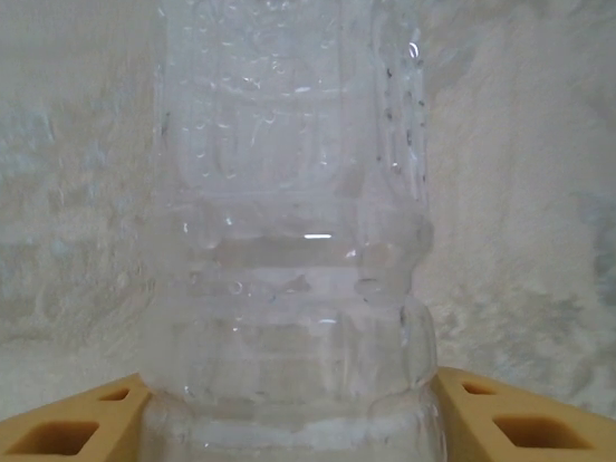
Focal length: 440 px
The spot at column 547, row 183 is at a depth of 211 mm.
The scene depth at the spot at column 276, row 426 is 65 mm.
From where the picture was taken, the spot at column 369, row 454 is about 67 mm away.
Between the spot at column 577, row 27 and the spot at column 29, row 165, the one that lies farther from the camera is the spot at column 577, row 27.
The spot at column 547, row 183 lies at a distance from the spot at column 76, row 446 of about 217 mm.
